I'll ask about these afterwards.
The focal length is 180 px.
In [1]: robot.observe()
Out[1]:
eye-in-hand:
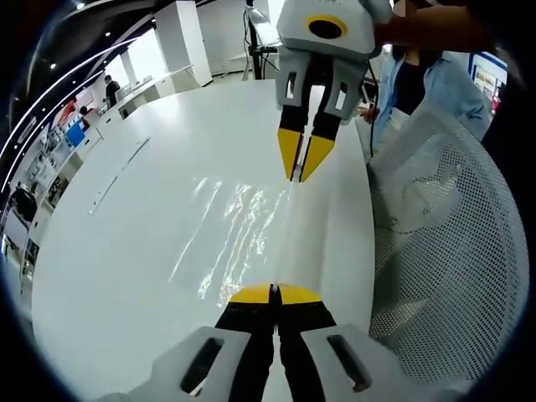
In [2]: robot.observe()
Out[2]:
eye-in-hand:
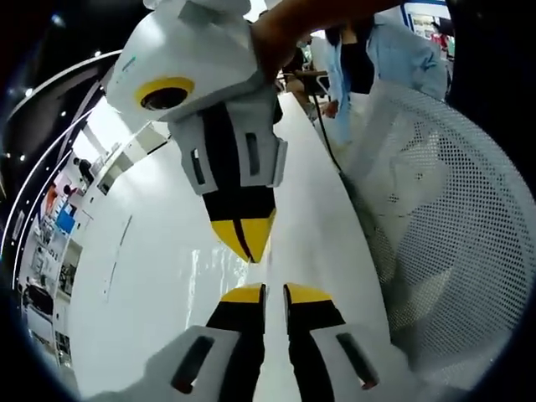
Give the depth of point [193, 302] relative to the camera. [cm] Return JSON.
{"estimate_cm": 21.3}
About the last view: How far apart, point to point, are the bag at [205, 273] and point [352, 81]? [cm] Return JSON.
{"estimate_cm": 98.5}
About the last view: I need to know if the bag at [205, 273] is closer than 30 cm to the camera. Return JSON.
{"estimate": true}
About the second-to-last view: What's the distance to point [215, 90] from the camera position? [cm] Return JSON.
{"estimate_cm": 64.7}
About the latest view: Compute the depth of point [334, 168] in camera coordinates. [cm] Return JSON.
{"estimate_cm": 29.0}
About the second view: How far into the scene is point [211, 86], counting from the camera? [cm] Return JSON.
{"estimate_cm": 6.8}
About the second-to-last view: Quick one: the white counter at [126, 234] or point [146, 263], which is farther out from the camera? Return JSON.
{"estimate": "white counter at [126, 234]"}
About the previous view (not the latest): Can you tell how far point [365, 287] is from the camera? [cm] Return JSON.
{"estimate_cm": 16.3}
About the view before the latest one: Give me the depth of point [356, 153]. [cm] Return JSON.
{"estimate_cm": 29.6}
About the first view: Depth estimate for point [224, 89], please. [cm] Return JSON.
{"estimate_cm": 62.9}
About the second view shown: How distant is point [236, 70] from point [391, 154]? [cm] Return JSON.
{"estimate_cm": 20.1}
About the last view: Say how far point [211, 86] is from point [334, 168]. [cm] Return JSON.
{"estimate_cm": 26.0}
